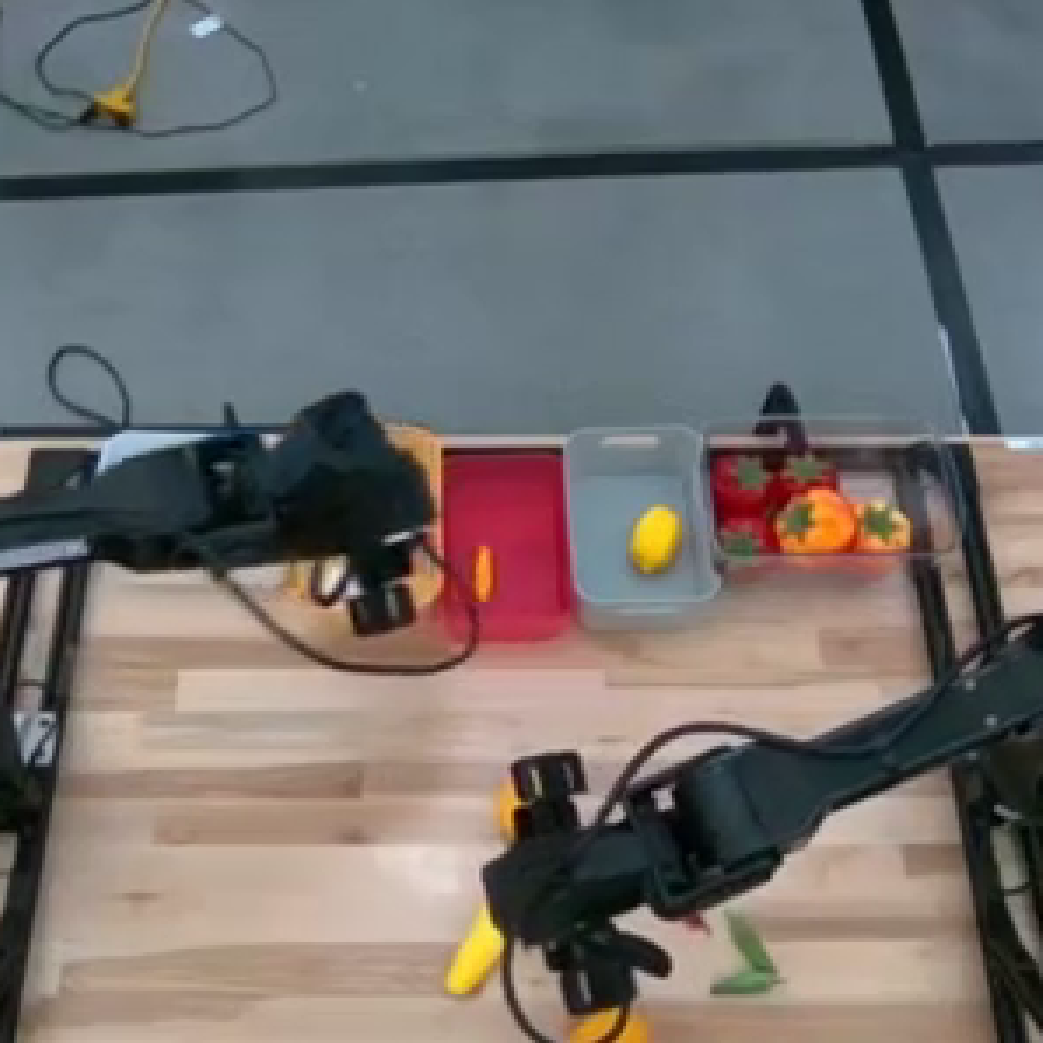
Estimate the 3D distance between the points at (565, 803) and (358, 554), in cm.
24.4
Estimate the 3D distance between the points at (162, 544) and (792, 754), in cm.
40.7
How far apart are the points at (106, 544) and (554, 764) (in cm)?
33.9
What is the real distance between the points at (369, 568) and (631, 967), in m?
0.35
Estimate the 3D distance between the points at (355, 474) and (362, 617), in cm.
16.7
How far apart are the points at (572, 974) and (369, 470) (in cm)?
36.5
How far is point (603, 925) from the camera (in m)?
0.79
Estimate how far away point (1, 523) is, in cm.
68.1
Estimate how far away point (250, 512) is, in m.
0.72
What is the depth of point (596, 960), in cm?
76.2
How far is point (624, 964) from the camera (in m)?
0.77
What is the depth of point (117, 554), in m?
0.71
